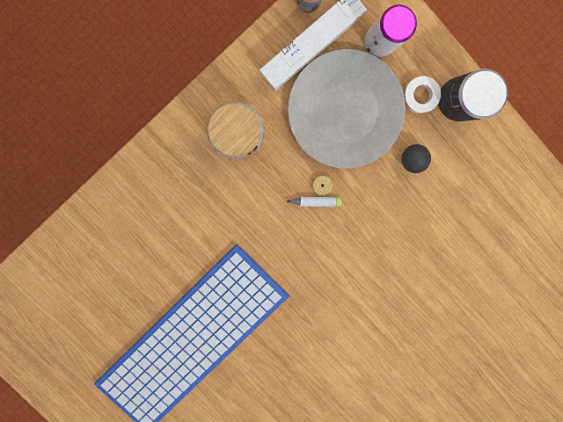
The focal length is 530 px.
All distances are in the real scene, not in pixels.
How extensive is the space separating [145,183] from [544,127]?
4.811ft

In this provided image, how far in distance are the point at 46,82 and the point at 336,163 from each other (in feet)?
4.212

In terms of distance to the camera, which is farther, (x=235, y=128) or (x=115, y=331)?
(x=115, y=331)

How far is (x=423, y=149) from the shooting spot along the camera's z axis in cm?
87.2

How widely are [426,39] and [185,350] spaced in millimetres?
674

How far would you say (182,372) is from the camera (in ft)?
3.081

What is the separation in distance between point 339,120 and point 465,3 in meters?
1.132

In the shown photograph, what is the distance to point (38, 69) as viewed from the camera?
5.783 feet

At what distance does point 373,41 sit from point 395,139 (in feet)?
0.535

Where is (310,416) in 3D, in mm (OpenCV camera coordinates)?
(52, 374, 972)

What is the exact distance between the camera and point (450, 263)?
3.082ft

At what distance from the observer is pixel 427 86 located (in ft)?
2.915

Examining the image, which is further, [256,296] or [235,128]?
[256,296]

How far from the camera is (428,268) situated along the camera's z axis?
0.940 m

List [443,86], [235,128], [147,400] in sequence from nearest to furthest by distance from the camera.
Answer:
[235,128] < [443,86] < [147,400]

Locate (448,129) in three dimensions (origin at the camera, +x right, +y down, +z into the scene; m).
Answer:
(0.284, -0.139, 0.909)

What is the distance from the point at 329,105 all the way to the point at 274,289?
0.328 metres

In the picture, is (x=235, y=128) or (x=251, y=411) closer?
(x=235, y=128)

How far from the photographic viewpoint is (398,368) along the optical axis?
963 millimetres

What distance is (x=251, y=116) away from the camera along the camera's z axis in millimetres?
776

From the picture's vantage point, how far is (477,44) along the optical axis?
1.777 m

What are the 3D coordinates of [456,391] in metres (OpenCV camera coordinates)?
(0.319, 0.329, 0.971)

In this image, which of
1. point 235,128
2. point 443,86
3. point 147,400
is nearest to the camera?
point 235,128
